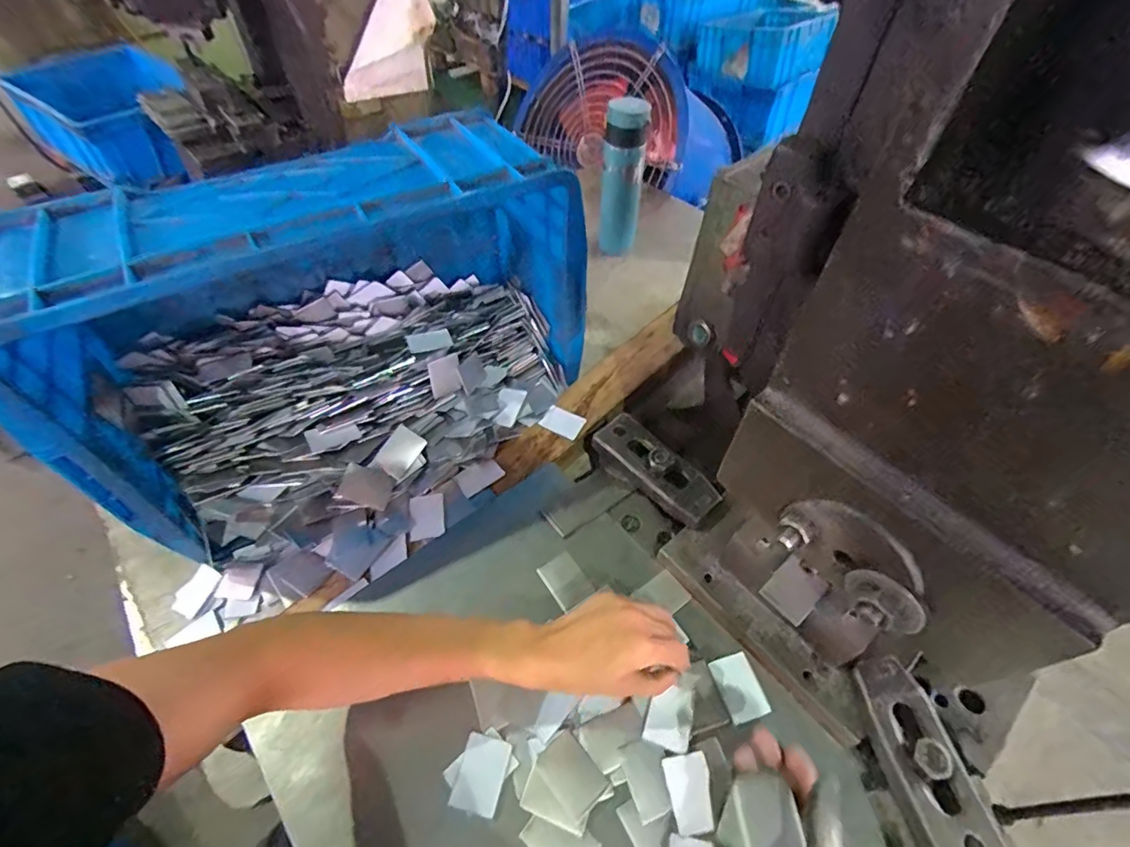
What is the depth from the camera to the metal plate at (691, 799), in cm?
38.2
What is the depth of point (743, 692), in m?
0.427
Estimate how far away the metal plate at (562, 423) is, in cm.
60.8
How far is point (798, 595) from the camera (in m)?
0.406
